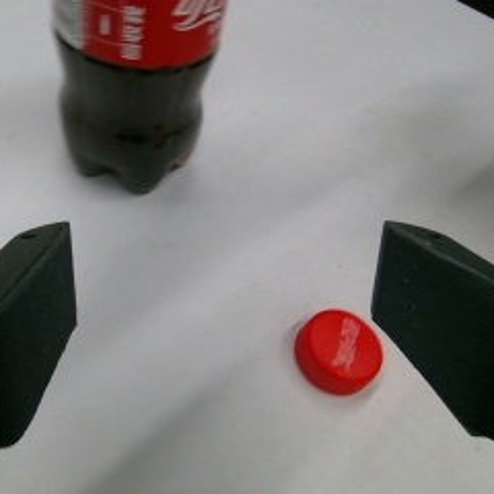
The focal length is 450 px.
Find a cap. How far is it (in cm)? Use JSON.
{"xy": [340, 350], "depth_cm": 16.0}
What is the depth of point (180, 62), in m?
0.154
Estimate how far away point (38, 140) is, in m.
0.213
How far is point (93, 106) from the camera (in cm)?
16.7
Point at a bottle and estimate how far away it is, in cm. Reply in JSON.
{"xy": [134, 101], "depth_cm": 16.2}
